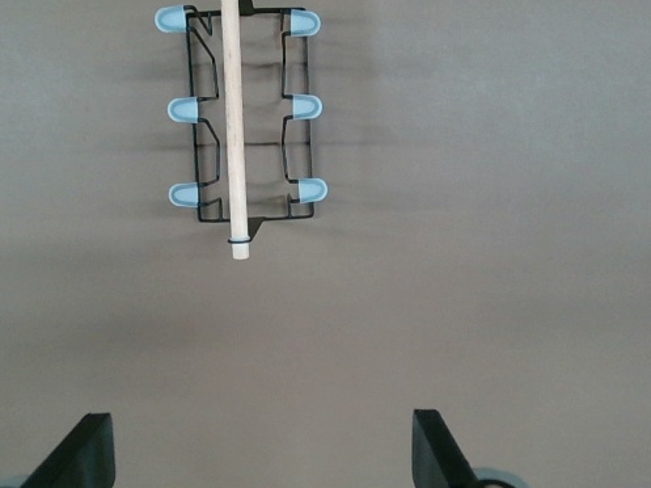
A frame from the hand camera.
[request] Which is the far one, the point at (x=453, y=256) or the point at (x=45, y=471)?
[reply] the point at (x=453, y=256)
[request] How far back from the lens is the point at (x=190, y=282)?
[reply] ~58.6 centimetres
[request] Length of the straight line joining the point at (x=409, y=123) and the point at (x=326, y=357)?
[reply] ~28.8 centimetres
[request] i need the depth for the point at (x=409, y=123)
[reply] ~57.0 centimetres
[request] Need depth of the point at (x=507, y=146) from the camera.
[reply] ~58.1 centimetres
